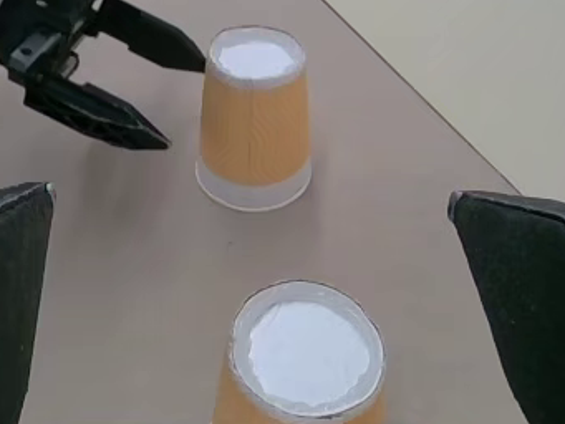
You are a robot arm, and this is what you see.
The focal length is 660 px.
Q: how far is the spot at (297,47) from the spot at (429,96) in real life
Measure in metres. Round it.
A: 0.17m
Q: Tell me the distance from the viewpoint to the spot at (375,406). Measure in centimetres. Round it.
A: 22cm
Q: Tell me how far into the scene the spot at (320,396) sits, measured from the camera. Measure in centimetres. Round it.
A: 22cm
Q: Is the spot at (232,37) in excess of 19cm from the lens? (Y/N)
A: Y
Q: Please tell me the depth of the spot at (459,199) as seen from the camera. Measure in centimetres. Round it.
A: 10cm
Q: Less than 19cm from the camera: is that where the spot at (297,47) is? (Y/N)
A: N
